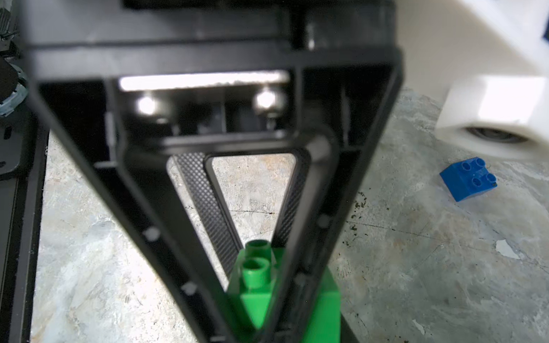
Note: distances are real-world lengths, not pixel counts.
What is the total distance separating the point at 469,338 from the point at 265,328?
0.225 metres

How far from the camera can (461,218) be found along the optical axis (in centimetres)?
23.7

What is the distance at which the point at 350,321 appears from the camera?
0.190 m

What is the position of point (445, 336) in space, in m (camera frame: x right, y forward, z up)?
(0.139, 0.189, -0.126)

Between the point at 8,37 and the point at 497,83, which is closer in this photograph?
the point at 497,83

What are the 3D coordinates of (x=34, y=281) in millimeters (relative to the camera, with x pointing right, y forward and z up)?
(-198, 197, -85)

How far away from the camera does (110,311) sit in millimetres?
186

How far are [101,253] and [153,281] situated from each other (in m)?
0.053

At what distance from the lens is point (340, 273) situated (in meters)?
0.207

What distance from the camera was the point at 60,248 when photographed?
0.676 feet

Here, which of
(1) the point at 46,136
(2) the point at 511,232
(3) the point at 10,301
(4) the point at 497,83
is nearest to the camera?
(4) the point at 497,83

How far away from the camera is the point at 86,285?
19.4 centimetres

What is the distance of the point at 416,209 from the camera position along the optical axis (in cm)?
23.8

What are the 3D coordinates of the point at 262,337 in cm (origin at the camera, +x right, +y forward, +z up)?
(-0.3, 6.0, -4.0)

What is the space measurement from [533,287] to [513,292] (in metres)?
0.021

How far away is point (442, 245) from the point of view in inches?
8.78

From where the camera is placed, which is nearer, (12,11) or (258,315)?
(258,315)

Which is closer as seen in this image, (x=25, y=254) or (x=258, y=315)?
(x=258, y=315)

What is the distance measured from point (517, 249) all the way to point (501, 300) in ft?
0.178

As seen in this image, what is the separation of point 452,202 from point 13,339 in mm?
392

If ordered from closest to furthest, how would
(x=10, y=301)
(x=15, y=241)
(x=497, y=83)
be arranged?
(x=497, y=83)
(x=10, y=301)
(x=15, y=241)

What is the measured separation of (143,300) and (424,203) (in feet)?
0.889

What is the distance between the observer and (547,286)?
21.2 cm
